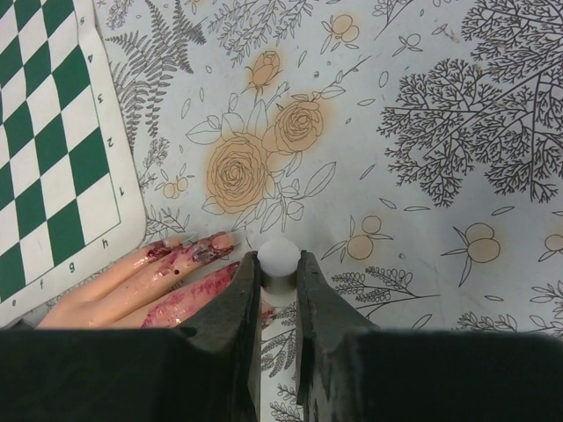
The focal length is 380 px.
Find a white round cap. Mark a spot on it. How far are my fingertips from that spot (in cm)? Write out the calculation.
Where the fingertips would meet: pixel (279, 262), depth ≈ 14.9 cm
White round cap: pixel (279, 254), depth ≈ 13.4 cm
Forward = object depth − fingertip depth = 13.4 − 14.9 = -1.5 cm
Right of the fingertips ≈ 0.0 cm
Down from the fingertips ≈ -0.5 cm
Total distance = √(forward² + right² + down²) = √((-1.5)² + 0.0² + (-0.5)²) = 1.6 cm
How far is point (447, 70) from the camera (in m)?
0.156
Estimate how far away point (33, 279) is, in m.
0.280
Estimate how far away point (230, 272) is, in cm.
17.8
